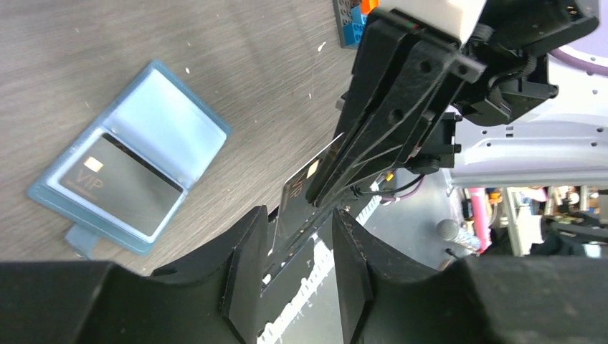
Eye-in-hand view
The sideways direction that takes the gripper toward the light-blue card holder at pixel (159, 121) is left.
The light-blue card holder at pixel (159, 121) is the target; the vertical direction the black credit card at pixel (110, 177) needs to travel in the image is up.
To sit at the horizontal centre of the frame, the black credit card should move right.
